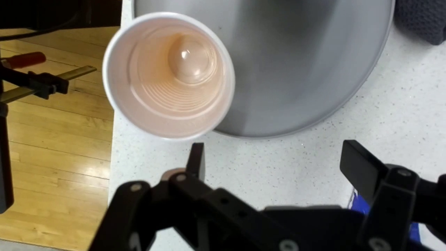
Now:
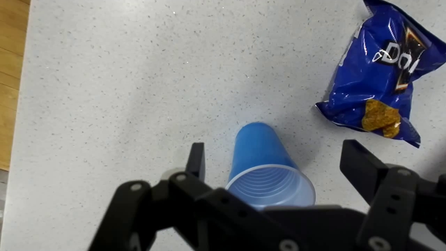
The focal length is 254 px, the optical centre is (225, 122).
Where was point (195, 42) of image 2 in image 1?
hidden
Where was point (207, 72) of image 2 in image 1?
hidden
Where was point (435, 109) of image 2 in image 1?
out of view
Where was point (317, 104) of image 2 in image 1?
hidden
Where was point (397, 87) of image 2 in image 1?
hidden
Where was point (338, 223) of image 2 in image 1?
on the gripper
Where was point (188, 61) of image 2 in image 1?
hidden
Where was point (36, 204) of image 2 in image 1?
out of view
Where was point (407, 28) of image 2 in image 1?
hidden
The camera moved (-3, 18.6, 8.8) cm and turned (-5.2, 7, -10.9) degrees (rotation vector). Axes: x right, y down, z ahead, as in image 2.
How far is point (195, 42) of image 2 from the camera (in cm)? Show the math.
In image 1: hidden, so can't triangulate
Estimated depth ≈ 29.4 cm
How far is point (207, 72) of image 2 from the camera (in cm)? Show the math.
In image 1: hidden, so can't triangulate
Estimated depth ≈ 31.2 cm
